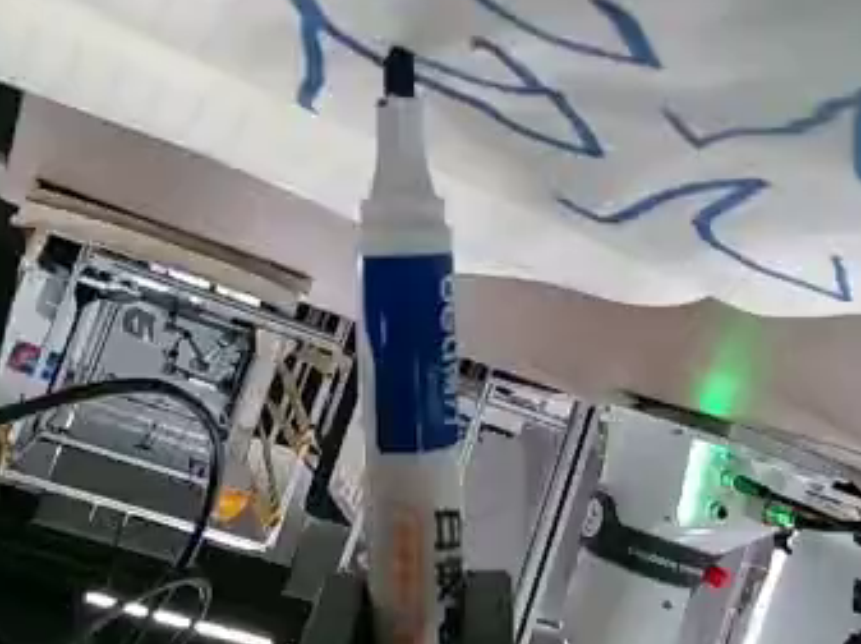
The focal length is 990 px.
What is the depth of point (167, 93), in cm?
20.0
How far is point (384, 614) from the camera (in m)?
0.133
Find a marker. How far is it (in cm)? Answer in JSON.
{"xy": [410, 356], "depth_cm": 12.9}
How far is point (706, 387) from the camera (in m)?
0.589
